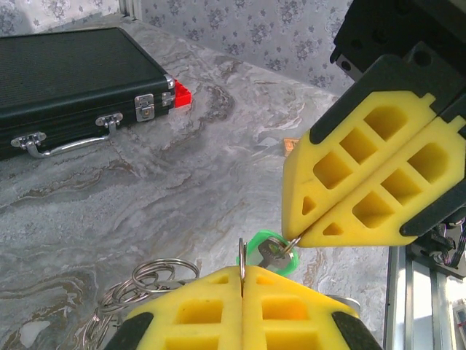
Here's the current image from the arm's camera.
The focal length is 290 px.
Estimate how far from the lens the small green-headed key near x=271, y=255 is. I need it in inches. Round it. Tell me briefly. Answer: Looks like 4 inches.
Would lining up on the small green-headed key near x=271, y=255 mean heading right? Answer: yes
